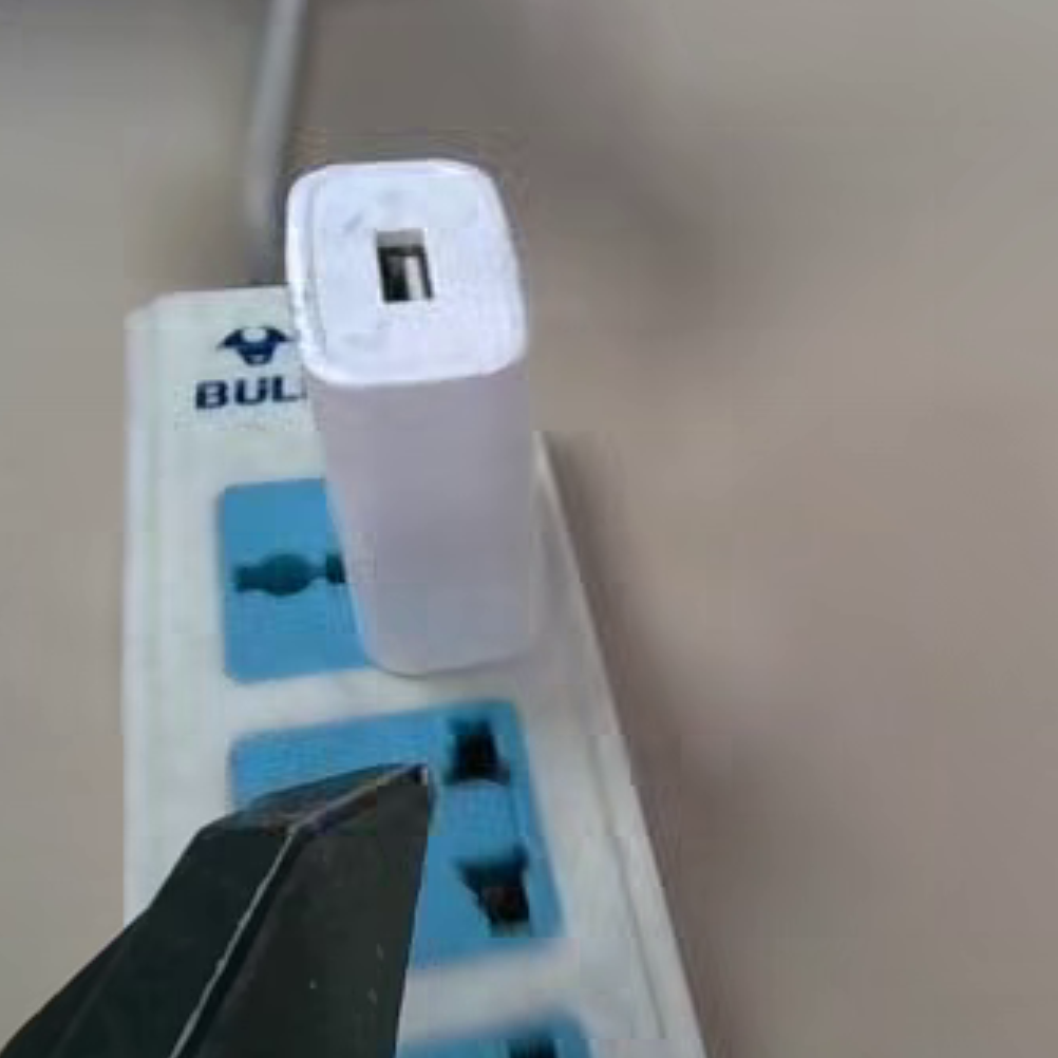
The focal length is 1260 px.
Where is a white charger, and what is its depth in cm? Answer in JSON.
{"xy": [419, 407], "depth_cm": 14.0}
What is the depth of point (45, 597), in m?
0.20
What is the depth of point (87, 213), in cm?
25.9
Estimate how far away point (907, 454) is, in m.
0.25
